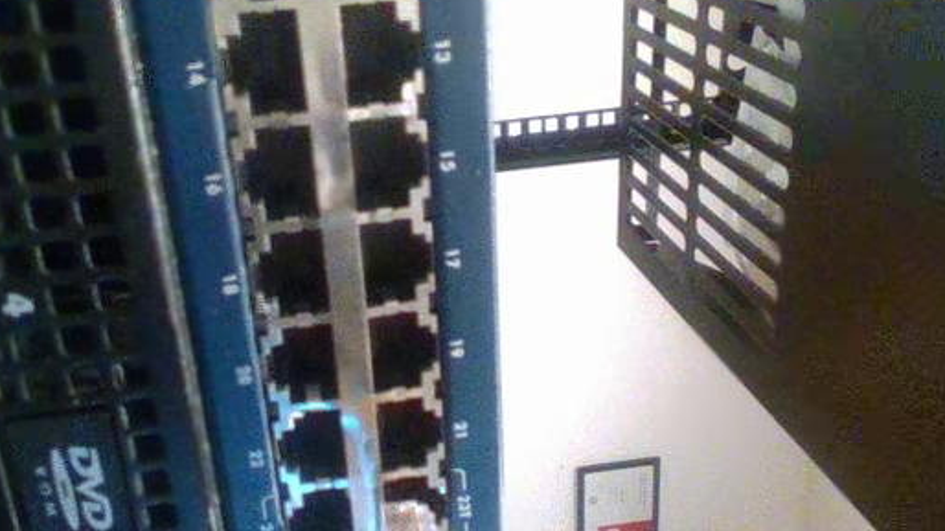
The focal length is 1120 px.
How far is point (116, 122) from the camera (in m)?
0.129
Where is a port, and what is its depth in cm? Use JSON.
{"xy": [398, 265], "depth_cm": 15.5}
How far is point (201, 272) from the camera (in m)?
0.148
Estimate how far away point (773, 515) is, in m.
4.444
